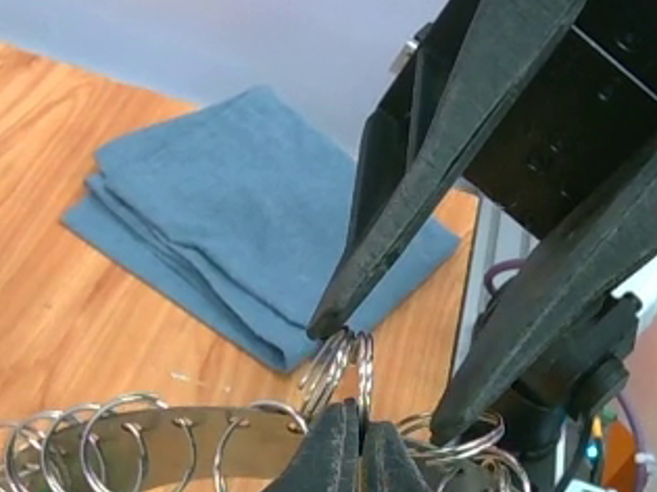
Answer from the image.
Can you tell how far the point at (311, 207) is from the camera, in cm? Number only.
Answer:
67
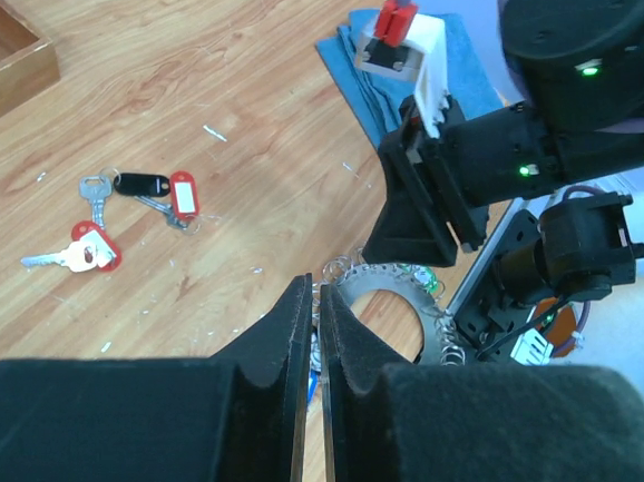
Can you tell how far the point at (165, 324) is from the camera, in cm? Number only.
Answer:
35
